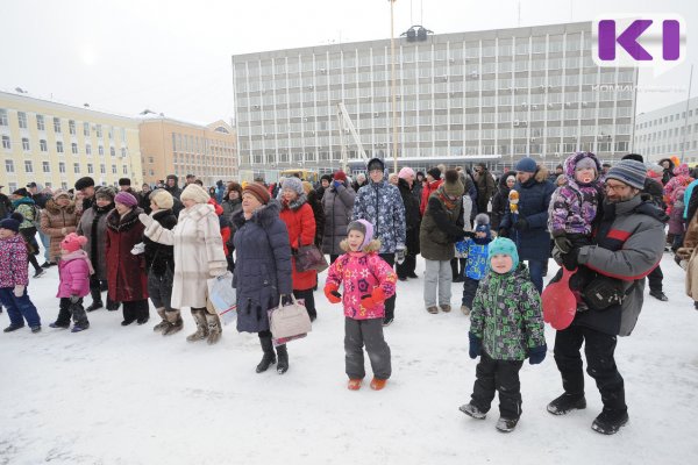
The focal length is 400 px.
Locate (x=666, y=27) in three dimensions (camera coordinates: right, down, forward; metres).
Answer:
(11.77, -7.63, 14.99)

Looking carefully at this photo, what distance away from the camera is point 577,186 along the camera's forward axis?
2865mm

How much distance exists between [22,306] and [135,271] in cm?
151

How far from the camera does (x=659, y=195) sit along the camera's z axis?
16.5 ft

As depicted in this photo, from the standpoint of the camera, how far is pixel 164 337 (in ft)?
16.4

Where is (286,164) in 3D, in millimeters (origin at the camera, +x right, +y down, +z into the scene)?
(-10668, -11665, 69188)

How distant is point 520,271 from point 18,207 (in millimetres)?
9888

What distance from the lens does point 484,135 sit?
62031 mm

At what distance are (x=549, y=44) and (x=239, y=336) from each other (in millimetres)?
68263

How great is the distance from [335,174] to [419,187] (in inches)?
103

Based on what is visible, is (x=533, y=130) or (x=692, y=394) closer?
(x=692, y=394)

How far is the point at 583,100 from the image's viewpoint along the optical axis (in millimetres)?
59156

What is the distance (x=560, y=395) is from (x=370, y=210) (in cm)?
293

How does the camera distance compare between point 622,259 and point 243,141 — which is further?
point 243,141

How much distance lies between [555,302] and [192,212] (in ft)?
12.2

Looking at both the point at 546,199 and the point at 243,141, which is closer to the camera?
the point at 546,199

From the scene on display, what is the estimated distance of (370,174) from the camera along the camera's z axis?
5188 millimetres

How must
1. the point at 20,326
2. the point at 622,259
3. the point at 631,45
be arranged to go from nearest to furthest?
1. the point at 622,259
2. the point at 20,326
3. the point at 631,45

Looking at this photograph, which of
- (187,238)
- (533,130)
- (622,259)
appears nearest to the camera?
(622,259)

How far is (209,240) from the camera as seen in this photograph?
454 centimetres

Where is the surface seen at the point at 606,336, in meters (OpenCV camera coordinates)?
(1.71, 0.69, 2.68)

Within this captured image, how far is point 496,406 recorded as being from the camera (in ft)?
10.3

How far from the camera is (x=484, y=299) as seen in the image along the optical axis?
2.83 meters
